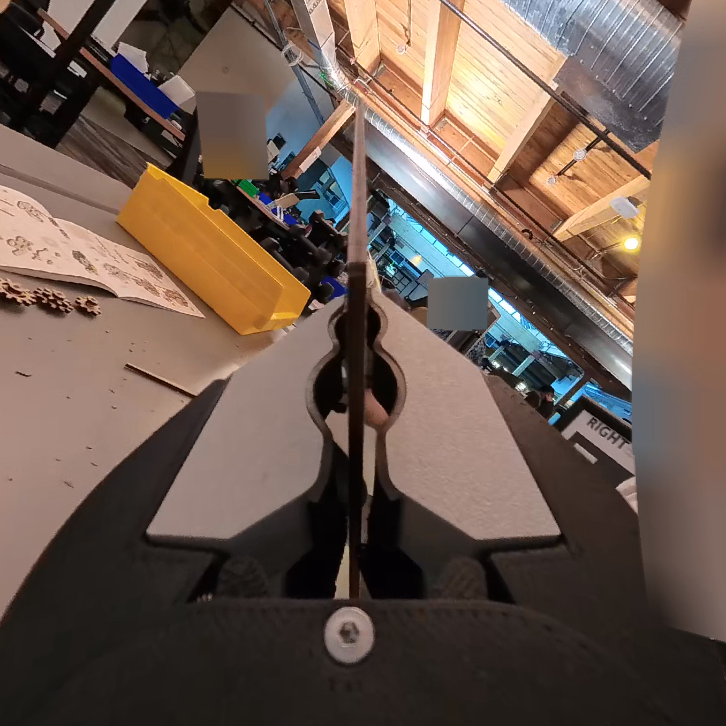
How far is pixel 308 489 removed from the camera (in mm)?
73

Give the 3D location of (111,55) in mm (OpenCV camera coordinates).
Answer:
(-1285, -1578, 2095)

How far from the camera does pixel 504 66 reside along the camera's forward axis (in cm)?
420.7

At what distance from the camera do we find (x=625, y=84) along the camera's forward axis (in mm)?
2195

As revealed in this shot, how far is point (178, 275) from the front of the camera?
2.137 ft

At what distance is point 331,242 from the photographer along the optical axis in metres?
1.334

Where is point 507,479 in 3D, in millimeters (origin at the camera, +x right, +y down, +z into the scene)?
(24, 19, 74)

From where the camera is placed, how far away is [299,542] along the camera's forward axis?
7.4 centimetres

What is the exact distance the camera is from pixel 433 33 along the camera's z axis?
12.919 ft

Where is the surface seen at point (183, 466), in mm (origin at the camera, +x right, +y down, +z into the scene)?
(-31, 18, 77)

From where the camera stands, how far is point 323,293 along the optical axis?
1.514 meters

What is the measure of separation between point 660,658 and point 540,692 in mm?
18

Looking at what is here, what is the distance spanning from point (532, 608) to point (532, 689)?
0.037 ft

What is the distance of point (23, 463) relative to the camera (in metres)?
0.227
